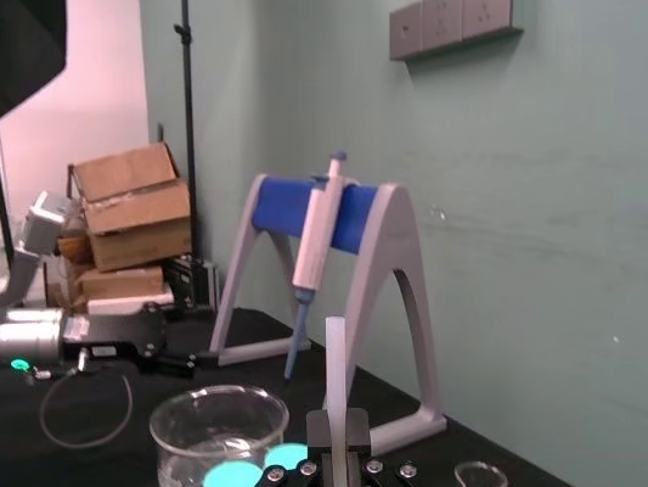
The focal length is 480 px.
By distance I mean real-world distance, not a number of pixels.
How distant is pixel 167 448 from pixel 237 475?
5.8 centimetres

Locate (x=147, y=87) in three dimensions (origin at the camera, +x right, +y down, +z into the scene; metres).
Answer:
(-0.920, -0.816, 2.473)

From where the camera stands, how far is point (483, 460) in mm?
476

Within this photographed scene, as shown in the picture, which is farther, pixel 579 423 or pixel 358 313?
pixel 579 423

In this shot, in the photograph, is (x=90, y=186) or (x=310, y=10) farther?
(x=90, y=186)

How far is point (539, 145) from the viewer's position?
72.1 centimetres

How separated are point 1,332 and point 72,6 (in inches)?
94.18

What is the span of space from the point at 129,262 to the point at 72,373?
4.938 ft

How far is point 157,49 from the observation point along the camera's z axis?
2270 millimetres

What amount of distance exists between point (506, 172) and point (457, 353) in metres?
0.338

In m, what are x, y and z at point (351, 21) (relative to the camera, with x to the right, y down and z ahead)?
(0.060, -0.480, 1.043)

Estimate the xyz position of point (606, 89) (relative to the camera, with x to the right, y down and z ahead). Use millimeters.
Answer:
(369, -202, 639)

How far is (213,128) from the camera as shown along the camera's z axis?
1745 mm

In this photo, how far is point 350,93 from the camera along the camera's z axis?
1.071 meters

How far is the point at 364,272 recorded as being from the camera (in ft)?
1.467

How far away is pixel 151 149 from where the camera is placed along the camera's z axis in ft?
6.014

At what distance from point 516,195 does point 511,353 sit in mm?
258

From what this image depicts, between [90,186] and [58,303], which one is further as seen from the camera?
[58,303]

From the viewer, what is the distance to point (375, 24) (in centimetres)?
98.5

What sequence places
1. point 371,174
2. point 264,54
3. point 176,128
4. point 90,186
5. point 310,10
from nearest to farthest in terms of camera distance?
point 371,174, point 310,10, point 264,54, point 90,186, point 176,128

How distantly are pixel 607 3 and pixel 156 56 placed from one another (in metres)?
2.132

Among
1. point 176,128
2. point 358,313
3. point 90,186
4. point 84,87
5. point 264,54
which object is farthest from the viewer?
point 84,87

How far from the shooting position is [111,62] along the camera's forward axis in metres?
2.397
